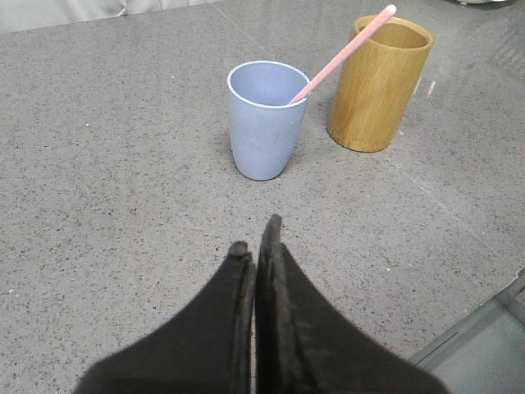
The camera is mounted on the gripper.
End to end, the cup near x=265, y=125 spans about 119 mm.
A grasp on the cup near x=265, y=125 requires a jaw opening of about 68 mm.
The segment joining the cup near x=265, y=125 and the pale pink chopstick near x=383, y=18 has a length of 129 mm.
